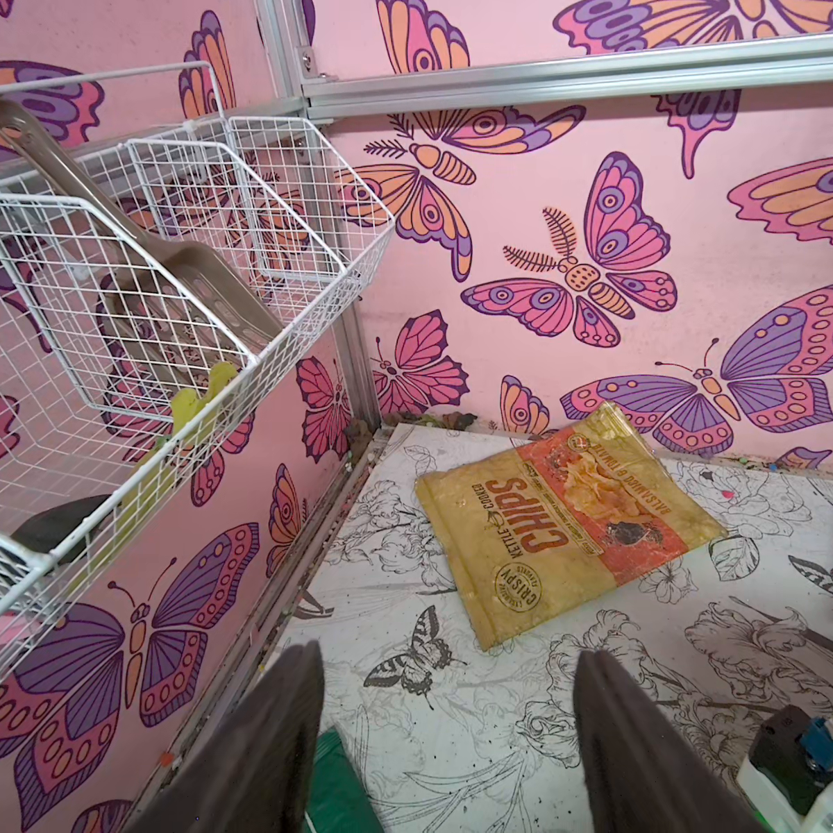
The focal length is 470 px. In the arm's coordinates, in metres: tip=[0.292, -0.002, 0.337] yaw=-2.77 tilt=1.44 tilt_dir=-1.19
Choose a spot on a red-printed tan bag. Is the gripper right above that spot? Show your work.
Red-printed tan bag: pixel (570, 533)
Spot straight below the gripper: below the picture
Offset right in the picture ~ 0.109 m
Offset up in the picture ~ 0.296 m
Picture right, in the arm's axes = (cos(yaw), sin(yaw)) = (cos(-2.77), sin(-2.77)) = (-0.932, -0.363)
Picture up, in the arm's axes = (-sin(yaw), cos(yaw)) = (0.363, -0.932)
Move = offset right * picture right + offset up * picture up = 0.109 * (-0.932, -0.363) + 0.296 * (0.363, -0.932) = (0.006, -0.315) m
Target = tip + move = (0.292, -0.002) + (0.006, -0.315) = (0.298, -0.317) m
Length of the move = sqrt(0.006**2 + (-0.315)**2) = 0.315 m
Lined up (within 0.02 m)? 0.315 >= 0.02, so no
